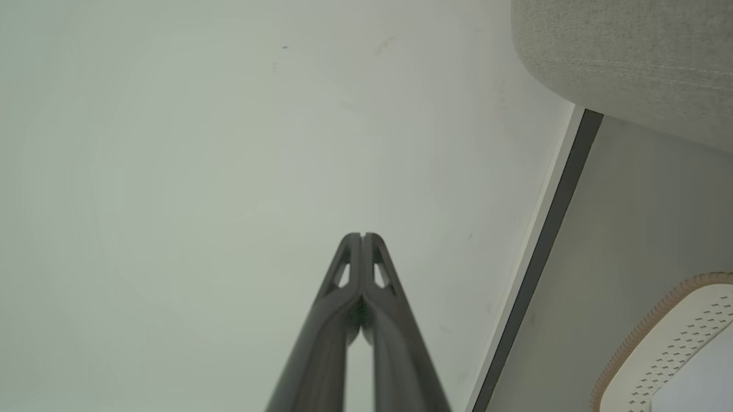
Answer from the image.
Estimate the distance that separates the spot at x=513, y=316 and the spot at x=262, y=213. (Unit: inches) 25.1 in or so.
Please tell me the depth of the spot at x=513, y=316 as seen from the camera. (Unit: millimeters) I'd estimate 812 mm.
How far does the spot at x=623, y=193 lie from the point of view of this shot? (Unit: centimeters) It's about 59.8 cm away.
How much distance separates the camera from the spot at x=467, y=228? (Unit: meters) Roughly 0.715 m from the viewpoint.
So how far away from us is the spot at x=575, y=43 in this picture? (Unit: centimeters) Depth: 25.6 cm.
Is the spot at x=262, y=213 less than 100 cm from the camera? yes
